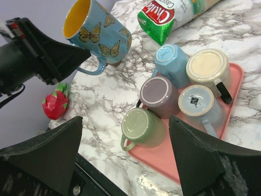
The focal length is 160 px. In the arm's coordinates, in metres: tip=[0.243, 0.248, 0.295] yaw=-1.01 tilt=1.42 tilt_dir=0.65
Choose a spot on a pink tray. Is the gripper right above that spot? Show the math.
Pink tray: pixel (232, 106)
Where the gripper would land: (194, 160)
Offset right in the picture ≈ 0.105 m
Offset up in the picture ≈ 0.098 m
Picture right, in the arm's axes = (cos(yaw), sin(yaw)) = (cos(-1.01), sin(-1.01)) = (0.532, -0.847)
Picture up, in the arm's axes = (-sin(yaw), cos(yaw)) = (0.847, 0.532)
Move = offset right × picture right + offset up × picture up = 0.105 × (0.532, -0.847) + 0.098 × (0.847, 0.532) = (0.139, -0.037) m
Goal = tip + move = (0.243, 0.248) + (0.139, -0.037) = (0.382, 0.211) m
Length of the move = √(0.139² + (-0.037)²) = 0.144 m
Lined up (within 0.02 m)? 0.144 ≥ 0.02, so no
